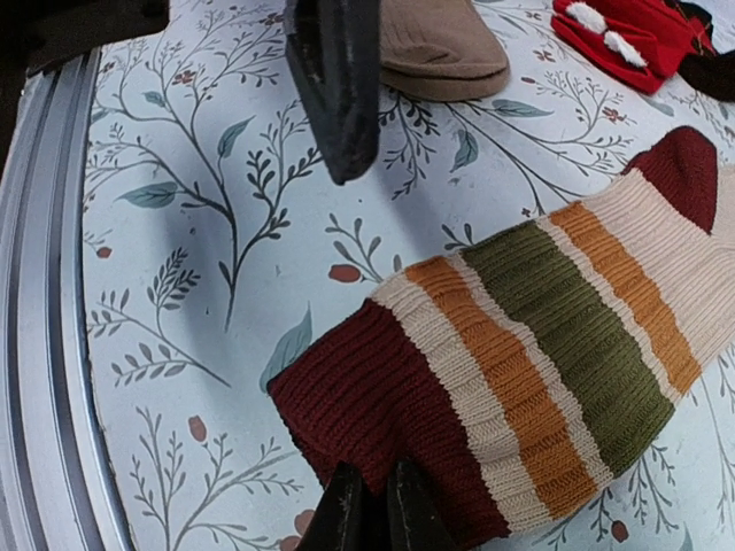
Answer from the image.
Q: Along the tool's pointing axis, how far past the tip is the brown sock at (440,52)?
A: Approx. 14.5 cm
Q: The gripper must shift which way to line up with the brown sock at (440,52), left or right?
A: Right
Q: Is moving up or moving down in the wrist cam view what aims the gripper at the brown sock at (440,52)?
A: Up
